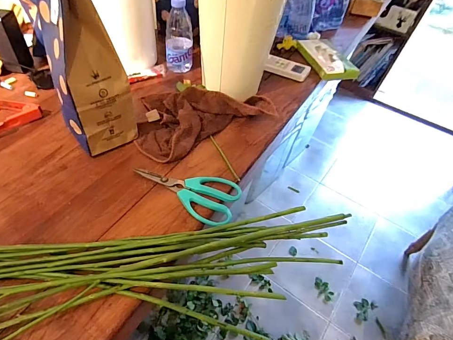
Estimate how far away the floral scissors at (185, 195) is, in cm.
49.7
